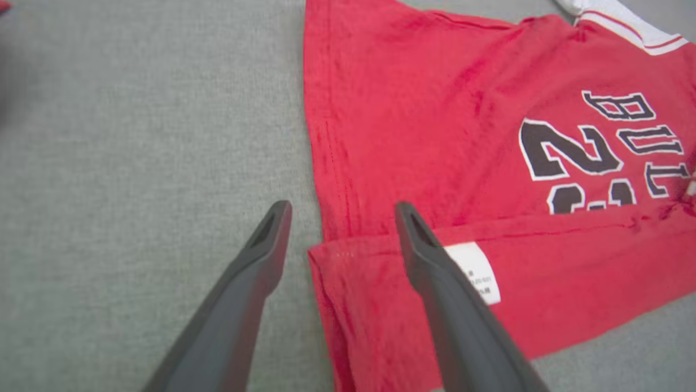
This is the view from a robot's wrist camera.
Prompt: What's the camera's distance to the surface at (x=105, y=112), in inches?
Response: 6.0 in

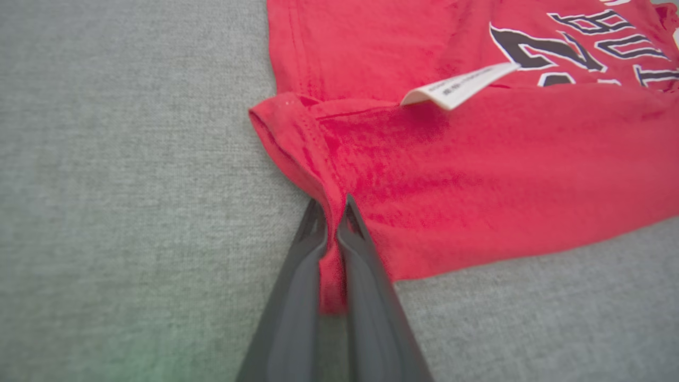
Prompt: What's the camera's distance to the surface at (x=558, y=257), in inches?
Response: 3.8 in

